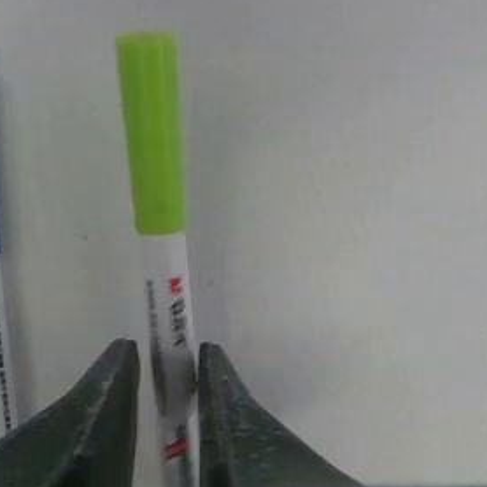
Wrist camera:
teleop here, will the stubby light-green plastic cap at (148, 51) fit between the pads at 30 mm open?
yes
Give the true size of the stubby light-green plastic cap at (148, 51) along its longest axis. In millimetres, please. No need to be exact.
It comes to about 47 mm.
